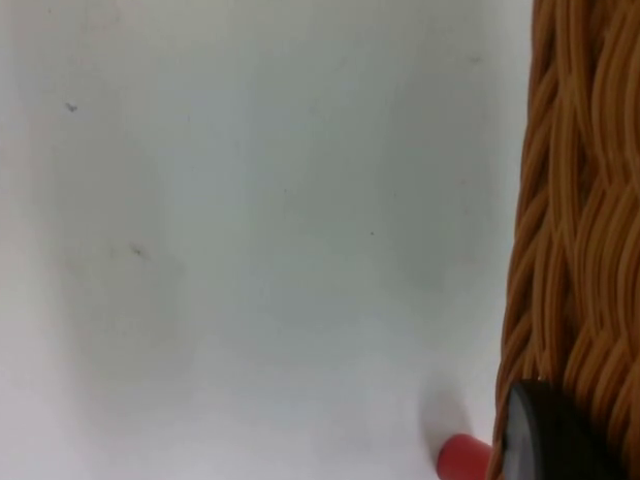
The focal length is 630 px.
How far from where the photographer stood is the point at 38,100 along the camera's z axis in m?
0.237

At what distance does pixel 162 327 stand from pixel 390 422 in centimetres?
12.3

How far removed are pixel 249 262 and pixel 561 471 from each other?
7.27 inches

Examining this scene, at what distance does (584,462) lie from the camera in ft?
0.357

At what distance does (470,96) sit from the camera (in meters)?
0.323

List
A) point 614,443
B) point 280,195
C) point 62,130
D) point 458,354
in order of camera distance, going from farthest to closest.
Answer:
point 458,354, point 280,195, point 62,130, point 614,443

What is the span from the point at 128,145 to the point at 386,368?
0.157 meters

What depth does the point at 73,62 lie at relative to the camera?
0.241 metres

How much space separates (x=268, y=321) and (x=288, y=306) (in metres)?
0.011

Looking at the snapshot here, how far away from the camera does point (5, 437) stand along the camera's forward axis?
23.5cm

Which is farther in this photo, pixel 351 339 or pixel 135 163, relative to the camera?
pixel 351 339

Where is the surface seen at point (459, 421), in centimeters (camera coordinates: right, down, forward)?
(7.3, 9.4, 32.8)

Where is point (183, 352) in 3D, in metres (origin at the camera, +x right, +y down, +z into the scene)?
(-0.057, 0.047, 0.263)

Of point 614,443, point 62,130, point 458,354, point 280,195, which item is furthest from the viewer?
point 458,354

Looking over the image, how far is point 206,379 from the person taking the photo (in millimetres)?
268

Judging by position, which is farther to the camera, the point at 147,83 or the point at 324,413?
the point at 324,413

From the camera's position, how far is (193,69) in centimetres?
26.1

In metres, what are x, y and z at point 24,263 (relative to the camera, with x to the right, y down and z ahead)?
(-0.109, 0.009, 0.236)

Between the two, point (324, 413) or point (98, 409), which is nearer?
point (98, 409)

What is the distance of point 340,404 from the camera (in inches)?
11.67

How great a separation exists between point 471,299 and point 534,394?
0.207 meters

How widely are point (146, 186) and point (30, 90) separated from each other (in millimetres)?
53

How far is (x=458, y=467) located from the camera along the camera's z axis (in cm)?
31.2
